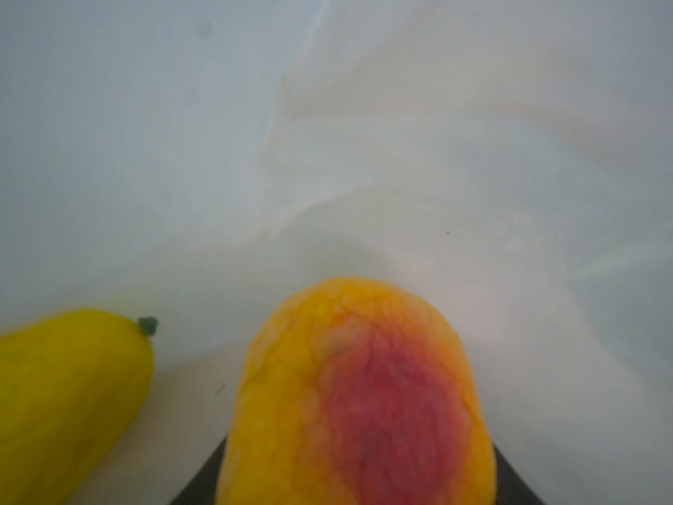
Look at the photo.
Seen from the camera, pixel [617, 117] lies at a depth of 14.4 cm.
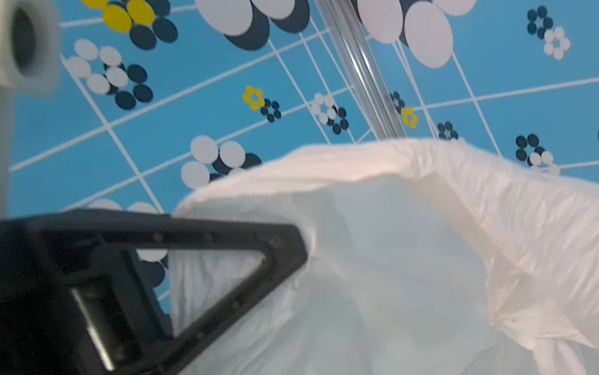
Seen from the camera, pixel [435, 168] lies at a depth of 13.0 cm.
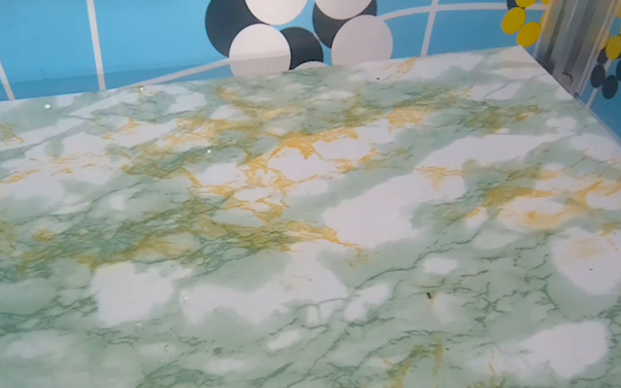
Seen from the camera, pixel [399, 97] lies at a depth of 37.2 cm.
